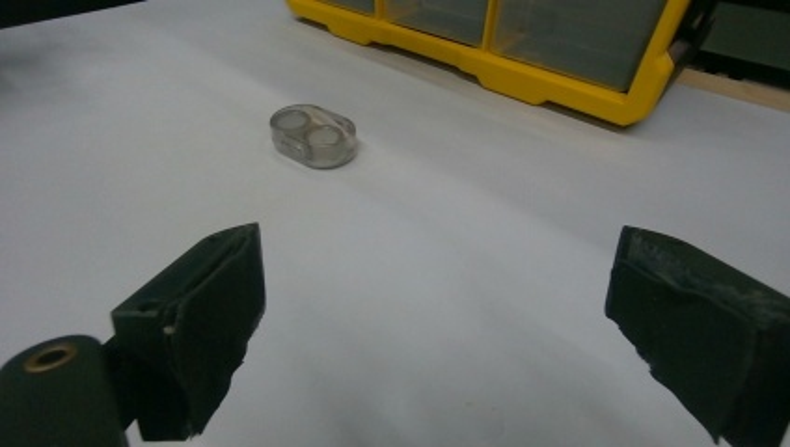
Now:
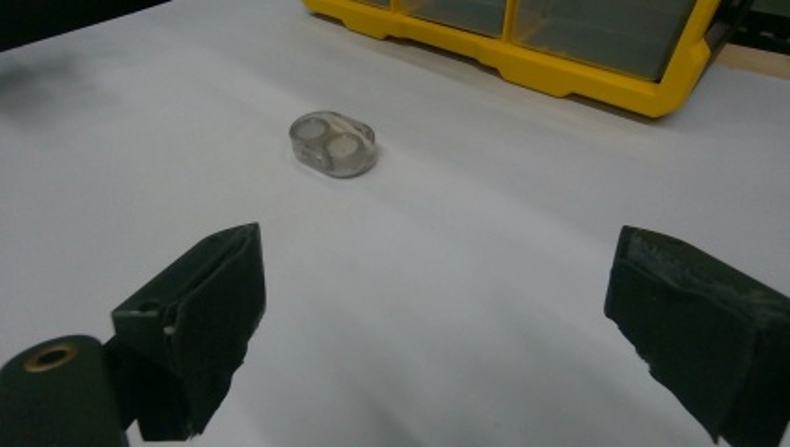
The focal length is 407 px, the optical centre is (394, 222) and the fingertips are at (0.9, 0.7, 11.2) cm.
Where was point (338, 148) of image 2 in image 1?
[319, 139]
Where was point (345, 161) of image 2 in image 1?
[325, 152]
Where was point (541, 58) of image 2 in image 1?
[518, 67]
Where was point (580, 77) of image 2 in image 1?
[554, 85]
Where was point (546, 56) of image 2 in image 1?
[523, 65]
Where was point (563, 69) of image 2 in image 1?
[539, 78]
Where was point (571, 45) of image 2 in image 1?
[546, 57]
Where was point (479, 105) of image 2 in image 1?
[459, 108]
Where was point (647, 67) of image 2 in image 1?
[616, 80]
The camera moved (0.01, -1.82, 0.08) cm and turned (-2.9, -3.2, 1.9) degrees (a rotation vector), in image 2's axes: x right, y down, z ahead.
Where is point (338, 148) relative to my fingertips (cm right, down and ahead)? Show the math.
In image 1: (319, 139)
Lens distortion: small
Corrected for the turn = (319, 139) rotated by (2.9, 3.2, -1.9) degrees = (339, 120)
Disparity in y = 120 - 148 = -28 px
Pixels from centre = 120 - 222 = -102 px
Depth = (focal length * move down - pixels from centre * move ahead) / disparity = (407 * (-1.82) - (-102) * 0.08) / (-28) = (-740.74 - (-8.16)) / (-28) = -732.58 / (-28) = 26.2 cm
Right of the camera = (x - centre x) * depth / focal length = (338 - 394) * 26.2 / 407 = -3.6 cm
Down from the camera = (y - centre y) * depth / focal length = (148 - 222) * 26.2 / 407 = -4.8 cm
From the fingertips = (right, down, depth) - fingertips = (-3.6, -4.8, 26.2) - (0.9, 0.7, 11.2) = (-4.5, -5.5, 15.0) cm
If I closed now, would that point be between the fingertips? no
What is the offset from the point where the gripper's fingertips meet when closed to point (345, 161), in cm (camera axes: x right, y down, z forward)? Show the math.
In image 1: (325, 152)
Lens distortion: small
Corrected for the turn = (325, 152) rotated by (2.9, 3.2, -1.9) degrees = (345, 133)
Disparity in y = 133 - 161 = -28 px
Pixels from centre = 133 - 222 = -89 px
Depth = (focal length * move down - pixels from centre * move ahead) / disparity = (407 * (-1.82) - (-89) * 0.08) / (-28) = (-740.74 - (-7.12)) / (-28) = -733.62 / (-28) = 26.2 cm
Right of the camera = (x - centre x) * depth / focal length = (345 - 394) * 26.2 / 407 = -3.2 cm
Down from the camera = (y - centre y) * depth / focal length = (161 - 222) * 26.2 / 407 = -3.9 cm
From the fingertips = (right, down, depth) - fingertips = (-3.2, -3.9, 26.2) - (0.9, 0.7, 11.2) = (-4.1, -4.6, 15.0) cm
If I closed now, would that point be between the fingertips? no
